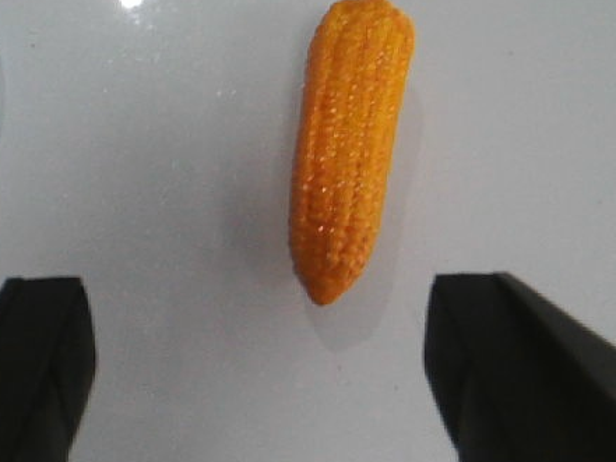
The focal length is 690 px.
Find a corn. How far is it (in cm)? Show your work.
Position in the image: (363, 43)
Edge pixels: (297, 140), (389, 157)
Size in the image = sqrt((389 - 297)**2 + (157 - 140)**2) = 94 px
True size ~ 4.0 cm
Depth = focal length * true size / size in the image = 690 * 4.0 / 94 = 29.4 cm
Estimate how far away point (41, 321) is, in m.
0.098
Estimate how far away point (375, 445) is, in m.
0.286
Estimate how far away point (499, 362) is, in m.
0.091
